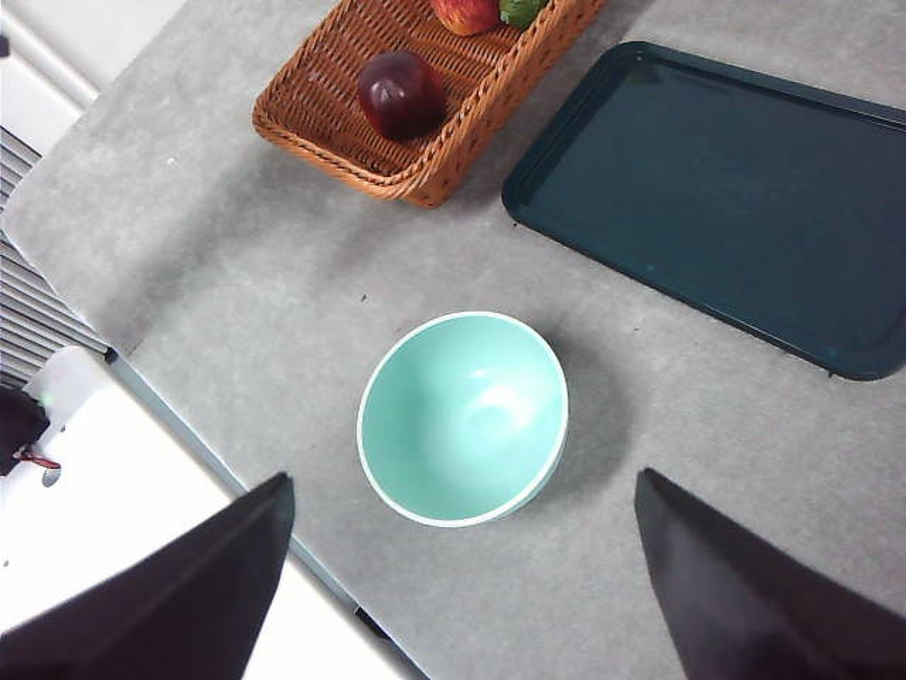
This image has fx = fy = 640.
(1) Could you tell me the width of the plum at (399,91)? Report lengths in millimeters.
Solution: 61
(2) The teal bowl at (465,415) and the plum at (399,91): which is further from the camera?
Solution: plum
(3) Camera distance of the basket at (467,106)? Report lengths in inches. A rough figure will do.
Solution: 17
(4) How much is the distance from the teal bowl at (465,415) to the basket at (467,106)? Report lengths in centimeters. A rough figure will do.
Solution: 20
